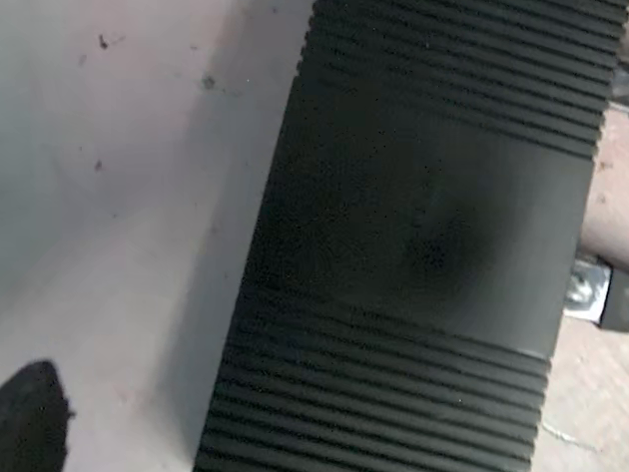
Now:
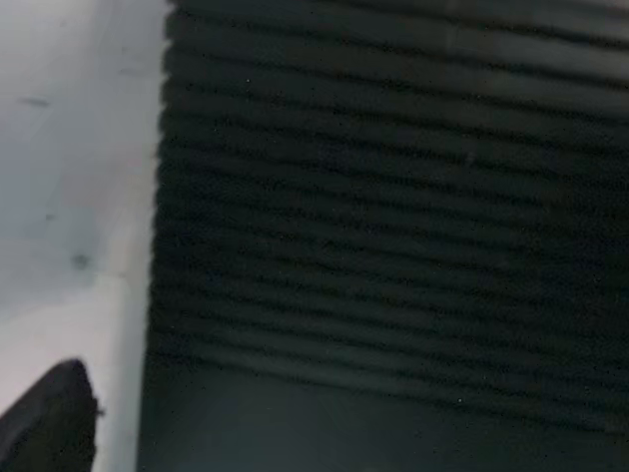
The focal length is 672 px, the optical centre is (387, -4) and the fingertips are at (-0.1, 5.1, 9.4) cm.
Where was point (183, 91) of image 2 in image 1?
out of view
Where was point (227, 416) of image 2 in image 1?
[339, 121]
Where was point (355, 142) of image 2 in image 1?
out of view
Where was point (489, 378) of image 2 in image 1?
[499, 108]
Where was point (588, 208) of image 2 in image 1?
[561, 5]
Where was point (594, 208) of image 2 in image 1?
[564, 5]
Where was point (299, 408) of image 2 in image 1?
[385, 118]
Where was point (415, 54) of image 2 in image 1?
out of view
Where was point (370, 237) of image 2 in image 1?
[440, 8]
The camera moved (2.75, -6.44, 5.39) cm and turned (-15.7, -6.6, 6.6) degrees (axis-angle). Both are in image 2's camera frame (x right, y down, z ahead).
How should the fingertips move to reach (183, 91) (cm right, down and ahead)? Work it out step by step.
Match in image 1: out of view, so can't triangulate
Depth by eye ≈ 7.8 cm
Right of the camera = (x - centre x) · depth / focal length = (183 - 387) · 7.8 / 672 = -2.4 cm
Down from the camera = (y - centre y) · depth / focal length = (91 - (-4)) · 7.8 / 672 = 1.1 cm
From the fingertips = (right, down, depth) - fingertips = (-2.4, 1.1, 7.8) - (-0.1, 5.1, 9.4) = (-2.3, -4.0, -1.6) cm
Between the fingers? no
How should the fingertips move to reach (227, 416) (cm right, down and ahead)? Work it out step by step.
Match in image 1: (339, 121)
Lens distortion: small
Corrected for the turn = (339, 121) rotated by (15.7, 6.6, -6.6) degrees = (421, -64)
Parallax in y = -64 - 416 = -480 px
Pixels from centre = -64 - (-4) = -60 px
Depth = (focal length · move down - pixels from centre · move ahead) / parallax = (672 · (-6.44) - (-60) · 5.39) / (-480) = (-4327.68 - (-323.4)) / (-480) = -4004.28 / (-480) = 8.3 cm
Right of the camera ≈ -2.0 cm
Down from the camera ≈ 4.8 cm
From the fingertips = (right, down, depth) - fingertips = (-2.0, 4.8, 8.3) - (-0.1, 5.1, 9.4) = (-1.9, -0.3, -1.1) cm
Between the fingers? yes
